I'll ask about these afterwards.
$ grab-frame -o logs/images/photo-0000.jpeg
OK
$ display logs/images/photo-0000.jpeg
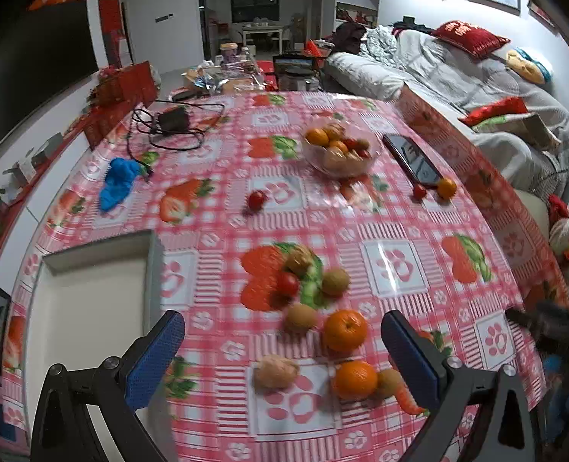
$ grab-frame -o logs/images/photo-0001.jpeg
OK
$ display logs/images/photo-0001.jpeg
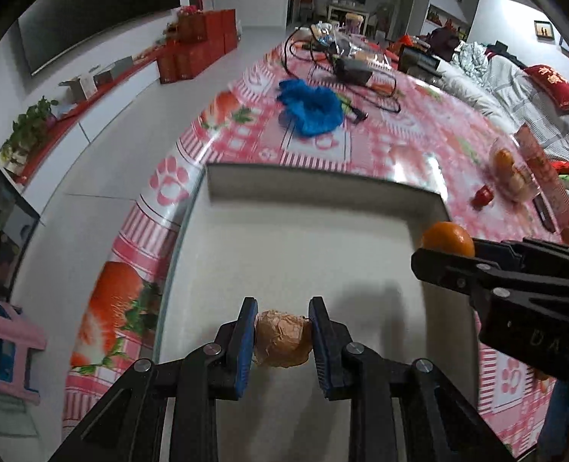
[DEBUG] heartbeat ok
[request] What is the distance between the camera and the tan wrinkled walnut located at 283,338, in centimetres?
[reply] Looking through the camera, the tan wrinkled walnut located at 283,338 is about 8.8 centimeters away.
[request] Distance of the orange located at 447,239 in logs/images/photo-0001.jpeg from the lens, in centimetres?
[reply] The orange located at 447,239 in logs/images/photo-0001.jpeg appears at a camera distance of 10.2 centimeters.
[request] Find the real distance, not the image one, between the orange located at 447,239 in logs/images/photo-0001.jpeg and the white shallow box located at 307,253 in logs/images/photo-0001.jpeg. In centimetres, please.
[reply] The direct distance between the orange located at 447,239 in logs/images/photo-0001.jpeg and the white shallow box located at 307,253 in logs/images/photo-0001.jpeg works out to 10.0 centimeters.
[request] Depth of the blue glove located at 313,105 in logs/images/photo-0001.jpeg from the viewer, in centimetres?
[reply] From where the picture was taken, the blue glove located at 313,105 in logs/images/photo-0001.jpeg is about 27.6 centimeters away.
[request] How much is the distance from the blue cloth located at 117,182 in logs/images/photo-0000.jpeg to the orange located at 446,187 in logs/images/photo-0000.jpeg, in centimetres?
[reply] In the real scene, the blue cloth located at 117,182 in logs/images/photo-0000.jpeg and the orange located at 446,187 in logs/images/photo-0000.jpeg are separated by 53.4 centimeters, point to point.
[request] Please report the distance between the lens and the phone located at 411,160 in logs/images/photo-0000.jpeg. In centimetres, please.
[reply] The phone located at 411,160 in logs/images/photo-0000.jpeg appears at a camera distance of 36.3 centimeters.
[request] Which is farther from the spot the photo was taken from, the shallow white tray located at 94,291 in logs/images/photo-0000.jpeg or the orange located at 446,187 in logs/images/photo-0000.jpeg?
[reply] Between the orange located at 446,187 in logs/images/photo-0000.jpeg and the shallow white tray located at 94,291 in logs/images/photo-0000.jpeg, the one that lies farther from the camera is the orange.
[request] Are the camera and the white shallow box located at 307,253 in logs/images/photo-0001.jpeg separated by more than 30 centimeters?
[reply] no
